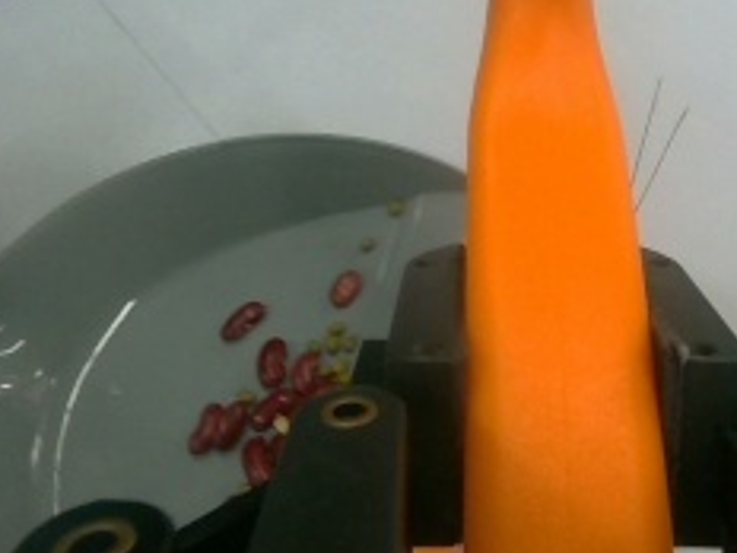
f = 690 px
**What distance is pixel (x=459, y=287) from the camera at?**
roughly 9.5cm

**What distance is pixel (x=532, y=306) from the camera at?**
roughly 8.3cm

**What distance is pixel (x=570, y=33) from the camera at?**
roughly 10.3cm

**What distance is pixel (x=27, y=150) from the camera at?**
roughly 32.0cm

**What distance is pixel (x=312, y=154) from the camera at?**
roughly 23.3cm

**What distance is pixel (x=131, y=68) from the camera at?**
roughly 33.4cm

**How far is it from pixel (x=732, y=189) over to pixel (x=27, y=150)?**
roughly 28.6cm

**Between pixel (x=532, y=306) and pixel (x=459, y=287), what's the distance?**
roughly 1.4cm

